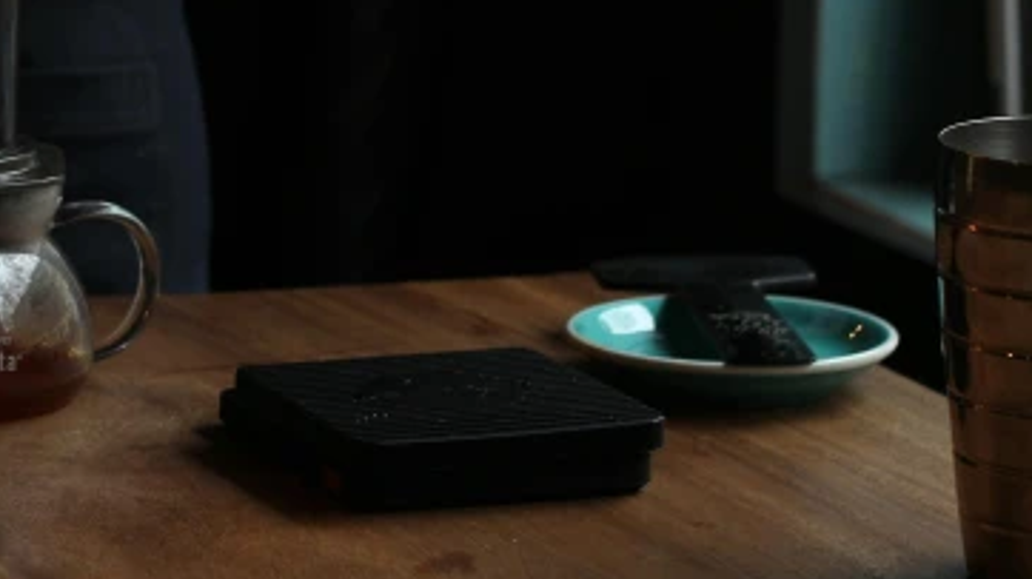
distance from camera to the teal saucer plate?
approximately 1.57 m
Distance of the spot at pixel (836, 375) from camera < 3 m? (yes/no)
yes
Let me know the depth of the spot at pixel (754, 360).
approximately 1.57 m
How far away does the spot at pixel (1027, 429) sit from the point where this was shot?
approximately 1.37 m
The spot at pixel (765, 440) closer than 3.9 m to the lens? (yes/no)
yes
